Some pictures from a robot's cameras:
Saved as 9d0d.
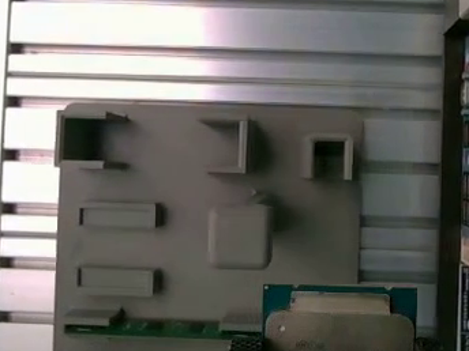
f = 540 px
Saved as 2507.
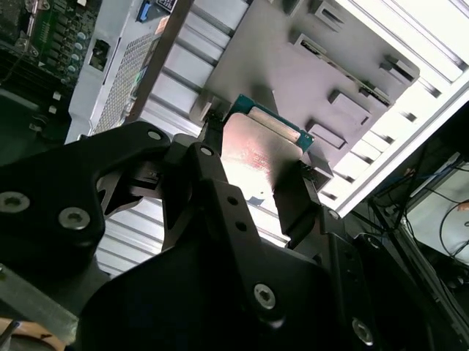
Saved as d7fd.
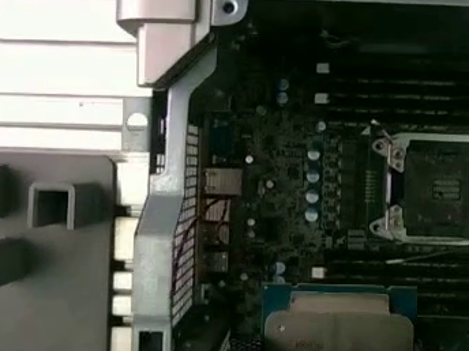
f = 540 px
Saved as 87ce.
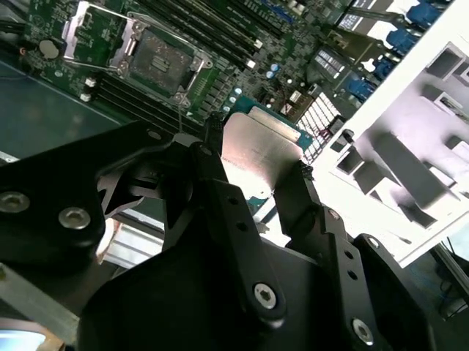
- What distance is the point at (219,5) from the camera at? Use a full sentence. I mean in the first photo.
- The distance from the camera to the point at (219,5) is 40.2 cm.
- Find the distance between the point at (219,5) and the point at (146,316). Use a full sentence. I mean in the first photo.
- The distance from the point at (219,5) to the point at (146,316) is 23.3 cm.
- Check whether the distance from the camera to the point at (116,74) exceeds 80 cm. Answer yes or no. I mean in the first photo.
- No
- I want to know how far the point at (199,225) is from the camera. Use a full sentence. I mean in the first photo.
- Measured from the camera, the point at (199,225) is 39.9 cm away.
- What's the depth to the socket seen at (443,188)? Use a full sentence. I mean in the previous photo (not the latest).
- Seen from the camera, the socket seen at (443,188) lies at a depth of 35.4 cm.
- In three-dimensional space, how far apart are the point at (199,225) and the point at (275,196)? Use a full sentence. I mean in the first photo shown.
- The real-world distance between the point at (199,225) and the point at (275,196) is approximately 5.8 cm.
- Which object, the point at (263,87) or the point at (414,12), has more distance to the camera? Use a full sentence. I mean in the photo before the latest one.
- Given the point at (263,87) and the point at (414,12), the farther one from the lens is the point at (263,87).
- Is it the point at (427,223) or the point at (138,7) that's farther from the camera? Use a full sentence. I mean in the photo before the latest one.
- Of the two, the point at (427,223) and the point at (138,7), the farther is the point at (427,223).
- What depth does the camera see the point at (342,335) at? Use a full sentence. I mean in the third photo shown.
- The camera is separated from the point at (342,335) by 15.1 cm.
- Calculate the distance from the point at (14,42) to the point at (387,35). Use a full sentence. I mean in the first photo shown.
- Taking depth into account, the point at (14,42) and the point at (387,35) are 28.0 cm apart.
